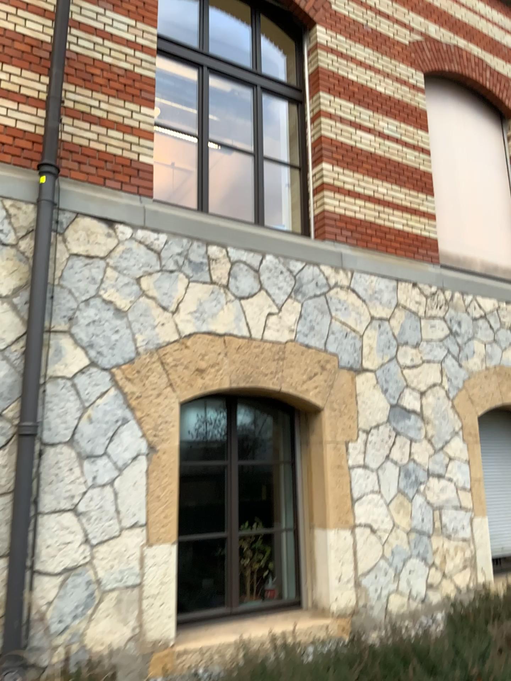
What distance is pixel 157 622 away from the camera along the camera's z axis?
3.72 meters

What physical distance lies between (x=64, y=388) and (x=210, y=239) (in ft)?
5.49

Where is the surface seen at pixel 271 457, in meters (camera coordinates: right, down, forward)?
(0.15, 1.08, 4.95)

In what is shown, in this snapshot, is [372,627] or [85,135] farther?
[85,135]

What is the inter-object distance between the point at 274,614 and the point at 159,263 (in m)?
2.91

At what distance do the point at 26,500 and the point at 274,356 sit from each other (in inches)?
83.1

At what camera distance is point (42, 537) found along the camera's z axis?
348cm

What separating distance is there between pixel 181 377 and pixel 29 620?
1779mm

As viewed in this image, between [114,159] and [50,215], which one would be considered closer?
[50,215]

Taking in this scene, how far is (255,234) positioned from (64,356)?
6.35ft

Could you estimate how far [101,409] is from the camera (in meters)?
3.84

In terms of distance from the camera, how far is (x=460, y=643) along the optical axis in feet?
9.38

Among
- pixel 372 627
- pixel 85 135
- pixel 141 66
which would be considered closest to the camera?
pixel 372 627

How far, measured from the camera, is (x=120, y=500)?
3766 millimetres

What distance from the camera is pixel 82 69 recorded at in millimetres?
4398

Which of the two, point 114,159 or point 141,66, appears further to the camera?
point 141,66

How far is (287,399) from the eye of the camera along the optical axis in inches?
187

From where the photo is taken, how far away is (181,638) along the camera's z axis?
159 inches

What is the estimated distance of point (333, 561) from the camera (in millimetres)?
4586

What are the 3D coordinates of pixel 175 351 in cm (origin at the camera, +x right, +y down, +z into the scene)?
(-58, 13, 421)

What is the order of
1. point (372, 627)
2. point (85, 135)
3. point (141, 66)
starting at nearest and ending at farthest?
point (372, 627) → point (85, 135) → point (141, 66)

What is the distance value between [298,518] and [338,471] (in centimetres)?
56

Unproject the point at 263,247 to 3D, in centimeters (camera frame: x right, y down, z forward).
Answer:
(8, -73, 485)
